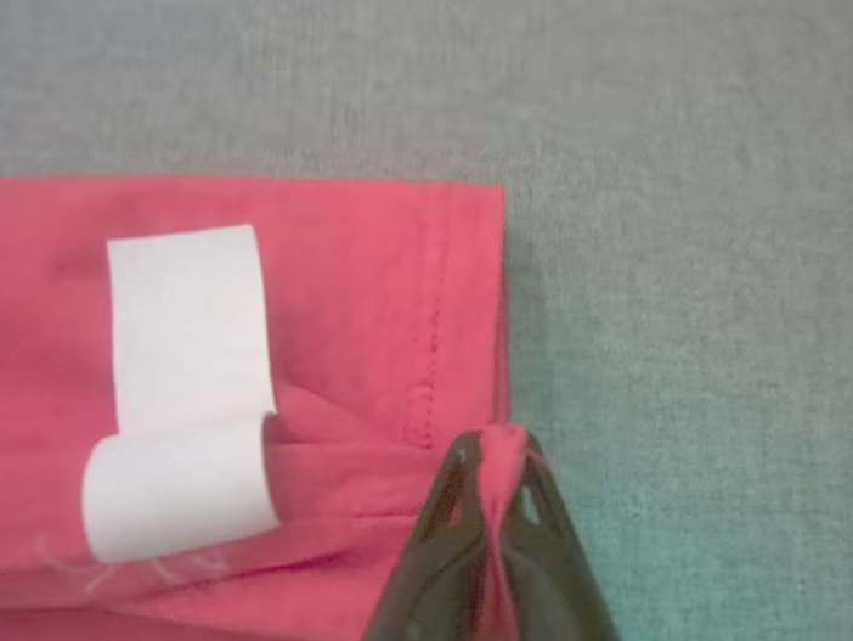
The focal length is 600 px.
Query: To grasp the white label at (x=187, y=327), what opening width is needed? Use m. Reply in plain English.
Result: To fit around the white label at (x=187, y=327), the fingers should spread 0.026 metres.
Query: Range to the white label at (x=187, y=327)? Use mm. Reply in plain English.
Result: In camera coordinates, the white label at (x=187, y=327) has a depth of 101 millimetres.
